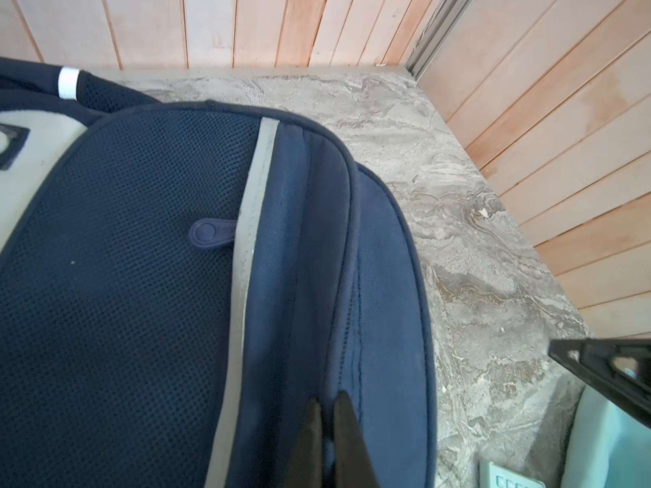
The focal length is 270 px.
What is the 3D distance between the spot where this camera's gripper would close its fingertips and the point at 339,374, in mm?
12

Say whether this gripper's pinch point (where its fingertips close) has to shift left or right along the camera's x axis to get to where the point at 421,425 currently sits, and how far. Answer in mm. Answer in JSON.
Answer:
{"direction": "right", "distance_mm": 40}

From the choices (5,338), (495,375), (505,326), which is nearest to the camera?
(5,338)

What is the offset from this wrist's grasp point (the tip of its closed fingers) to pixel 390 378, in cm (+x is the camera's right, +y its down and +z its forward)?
(2.7, -0.1, 1.9)

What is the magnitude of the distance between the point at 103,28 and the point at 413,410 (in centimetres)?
44.0

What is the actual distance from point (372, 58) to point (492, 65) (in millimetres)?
231

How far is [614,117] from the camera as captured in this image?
1.416 feet

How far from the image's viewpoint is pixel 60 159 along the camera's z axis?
0.501 feet

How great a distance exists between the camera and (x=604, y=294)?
1.646 ft

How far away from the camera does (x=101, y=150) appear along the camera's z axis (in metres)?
0.155

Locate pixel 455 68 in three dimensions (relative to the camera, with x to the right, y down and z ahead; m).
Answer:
(0.275, -0.346, 0.582)

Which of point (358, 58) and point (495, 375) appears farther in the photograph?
point (358, 58)

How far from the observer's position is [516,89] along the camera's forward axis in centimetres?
51.4

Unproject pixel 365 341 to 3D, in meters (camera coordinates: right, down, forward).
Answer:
(0.017, 0.039, 0.116)

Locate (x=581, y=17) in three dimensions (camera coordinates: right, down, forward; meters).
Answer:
(0.397, -0.328, 0.428)

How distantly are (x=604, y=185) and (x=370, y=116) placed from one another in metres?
0.414

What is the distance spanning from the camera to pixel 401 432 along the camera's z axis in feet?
0.346

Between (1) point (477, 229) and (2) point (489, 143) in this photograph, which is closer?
(1) point (477, 229)

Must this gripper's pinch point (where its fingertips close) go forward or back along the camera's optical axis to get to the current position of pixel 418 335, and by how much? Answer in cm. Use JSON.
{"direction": "forward", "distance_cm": 3.1}

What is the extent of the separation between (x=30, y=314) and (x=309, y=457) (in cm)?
13.7

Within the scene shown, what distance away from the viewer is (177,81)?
1.114 feet

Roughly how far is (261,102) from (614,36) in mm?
527

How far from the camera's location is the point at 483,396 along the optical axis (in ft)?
1.059

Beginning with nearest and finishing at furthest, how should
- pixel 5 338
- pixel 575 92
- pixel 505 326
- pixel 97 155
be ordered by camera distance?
pixel 5 338 → pixel 97 155 → pixel 505 326 → pixel 575 92

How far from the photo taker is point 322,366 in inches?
3.83

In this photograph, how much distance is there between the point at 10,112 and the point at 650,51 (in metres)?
0.710
